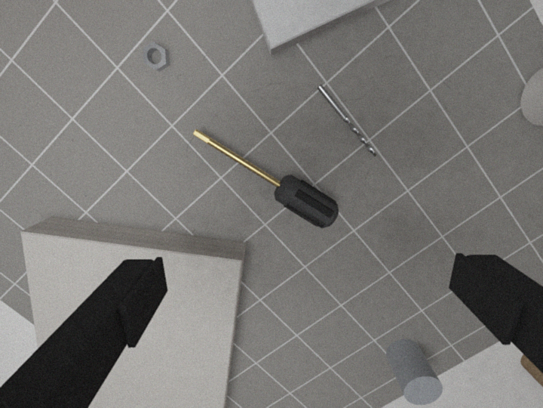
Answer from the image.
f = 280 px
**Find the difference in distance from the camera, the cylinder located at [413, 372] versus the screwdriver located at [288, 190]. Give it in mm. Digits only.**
30

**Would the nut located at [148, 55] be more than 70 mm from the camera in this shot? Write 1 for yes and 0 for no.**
1

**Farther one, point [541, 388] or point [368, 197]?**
point [541, 388]

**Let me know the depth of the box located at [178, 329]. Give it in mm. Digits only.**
197

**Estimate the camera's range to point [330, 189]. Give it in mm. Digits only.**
193

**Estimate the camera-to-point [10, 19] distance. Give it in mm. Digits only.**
164

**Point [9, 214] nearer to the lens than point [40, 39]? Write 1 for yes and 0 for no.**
0

